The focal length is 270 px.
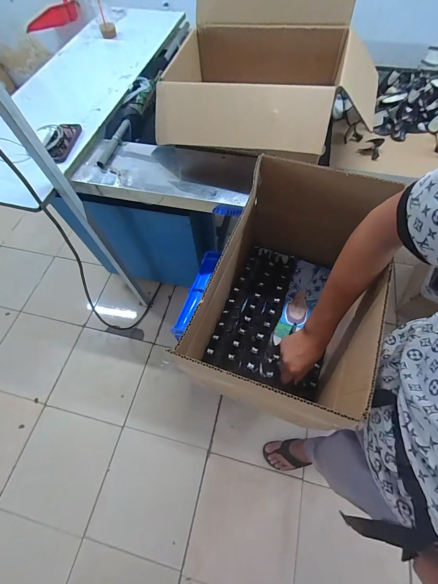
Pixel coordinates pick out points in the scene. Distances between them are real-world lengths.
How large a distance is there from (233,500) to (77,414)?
2.515ft

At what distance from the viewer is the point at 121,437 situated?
45.55 inches

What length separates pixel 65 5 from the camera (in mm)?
1855

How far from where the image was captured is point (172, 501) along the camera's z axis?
1056 mm

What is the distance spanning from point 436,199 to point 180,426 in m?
1.192

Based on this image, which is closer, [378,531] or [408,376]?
[408,376]

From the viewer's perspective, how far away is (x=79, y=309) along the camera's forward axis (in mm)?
1473

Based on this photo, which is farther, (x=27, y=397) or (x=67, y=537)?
(x=27, y=397)

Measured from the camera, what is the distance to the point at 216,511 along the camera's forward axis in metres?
1.035

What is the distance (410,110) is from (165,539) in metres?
1.705

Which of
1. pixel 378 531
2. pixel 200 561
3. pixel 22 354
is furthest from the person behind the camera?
pixel 22 354

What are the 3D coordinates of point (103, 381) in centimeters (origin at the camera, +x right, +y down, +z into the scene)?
(-55.7, 43.2, 127.8)

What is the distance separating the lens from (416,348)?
1.220ft

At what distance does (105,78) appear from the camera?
118.4cm

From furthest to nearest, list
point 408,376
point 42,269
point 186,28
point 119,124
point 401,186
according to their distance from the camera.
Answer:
point 42,269 → point 186,28 → point 119,124 → point 401,186 → point 408,376

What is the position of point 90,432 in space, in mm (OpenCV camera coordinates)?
(-569, 625, 1180)

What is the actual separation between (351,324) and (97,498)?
120.6 centimetres

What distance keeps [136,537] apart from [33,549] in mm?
396

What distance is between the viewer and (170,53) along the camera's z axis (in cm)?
102.9

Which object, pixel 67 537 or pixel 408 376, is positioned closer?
pixel 408 376

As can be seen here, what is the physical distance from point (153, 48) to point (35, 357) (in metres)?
1.556

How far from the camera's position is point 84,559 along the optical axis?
3.221 feet

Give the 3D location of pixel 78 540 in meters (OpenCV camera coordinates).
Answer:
(-0.538, 0.956, 1.019)
